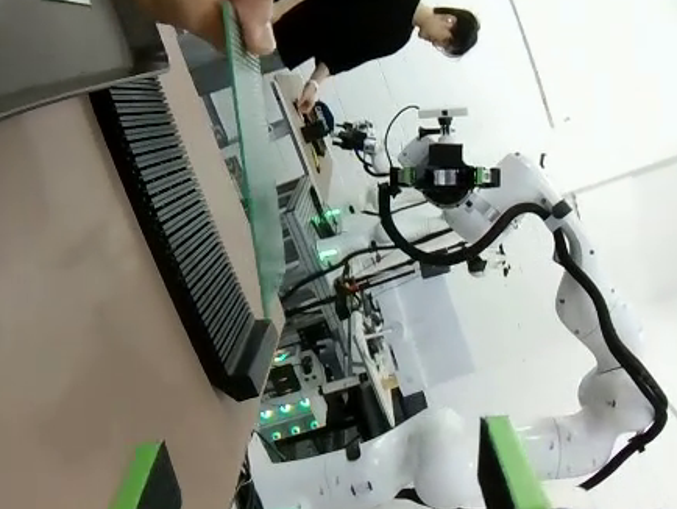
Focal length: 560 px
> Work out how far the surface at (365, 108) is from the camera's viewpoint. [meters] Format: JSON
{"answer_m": 4.27}
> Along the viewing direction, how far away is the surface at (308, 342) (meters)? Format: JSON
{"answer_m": 2.79}
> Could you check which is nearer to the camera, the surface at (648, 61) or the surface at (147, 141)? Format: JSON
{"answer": "surface at (147, 141)"}
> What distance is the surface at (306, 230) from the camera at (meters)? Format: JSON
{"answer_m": 2.57}
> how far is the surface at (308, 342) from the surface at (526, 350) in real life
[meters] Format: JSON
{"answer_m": 2.67}
